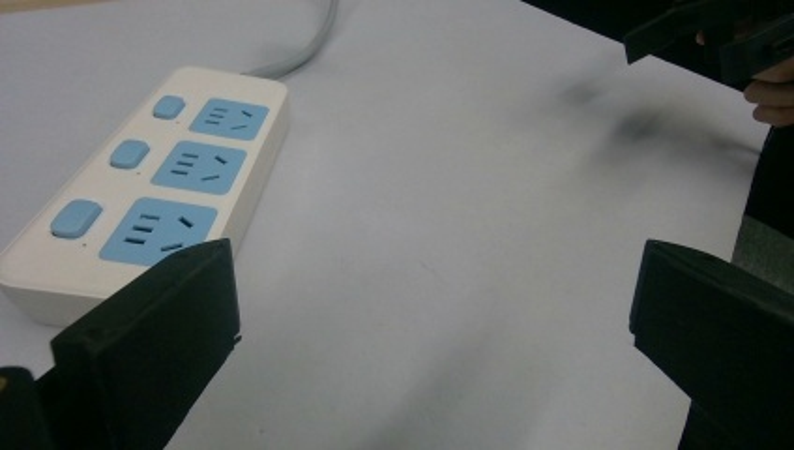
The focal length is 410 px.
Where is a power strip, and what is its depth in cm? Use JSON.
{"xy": [148, 177], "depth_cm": 18.4}
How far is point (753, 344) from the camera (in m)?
0.061
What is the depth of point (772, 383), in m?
0.059
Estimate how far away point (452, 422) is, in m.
0.163
